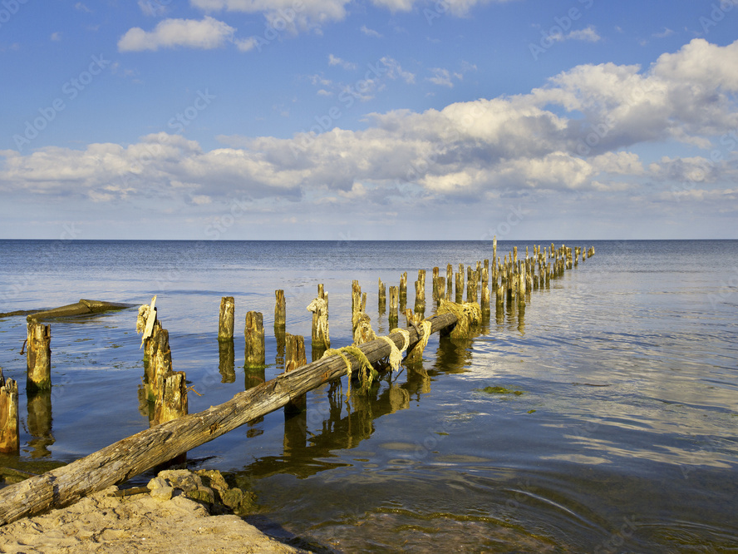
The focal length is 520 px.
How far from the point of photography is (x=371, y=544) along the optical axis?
4.74 metres

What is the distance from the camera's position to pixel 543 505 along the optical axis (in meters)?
5.48

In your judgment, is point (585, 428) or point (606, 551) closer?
point (606, 551)

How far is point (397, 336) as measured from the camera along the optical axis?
11079 millimetres

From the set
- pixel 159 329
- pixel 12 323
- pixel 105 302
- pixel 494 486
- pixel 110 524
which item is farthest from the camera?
pixel 105 302

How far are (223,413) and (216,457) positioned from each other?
2.88 ft

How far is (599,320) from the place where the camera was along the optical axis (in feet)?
59.8

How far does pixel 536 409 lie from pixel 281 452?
4318mm

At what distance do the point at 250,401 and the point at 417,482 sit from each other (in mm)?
2342

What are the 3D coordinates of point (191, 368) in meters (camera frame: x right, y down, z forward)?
(-3.96, 2.06, 11.74)

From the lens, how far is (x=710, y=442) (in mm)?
7078

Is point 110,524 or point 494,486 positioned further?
point 494,486

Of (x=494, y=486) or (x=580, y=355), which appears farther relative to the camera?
(x=580, y=355)

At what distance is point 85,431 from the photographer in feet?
25.6

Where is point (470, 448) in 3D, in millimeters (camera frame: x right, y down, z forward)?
(1393, 2347, 7043)

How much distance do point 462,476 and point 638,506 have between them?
190cm

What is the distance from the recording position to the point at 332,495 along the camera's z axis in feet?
18.8

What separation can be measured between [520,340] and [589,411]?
6.42 m

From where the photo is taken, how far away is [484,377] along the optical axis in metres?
10.9

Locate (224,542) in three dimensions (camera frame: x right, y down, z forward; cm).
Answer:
(-116, 215, 423)

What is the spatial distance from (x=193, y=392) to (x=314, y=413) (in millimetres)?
2764

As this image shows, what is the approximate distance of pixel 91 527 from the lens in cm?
445

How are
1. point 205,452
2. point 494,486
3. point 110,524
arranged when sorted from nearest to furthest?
point 110,524, point 494,486, point 205,452
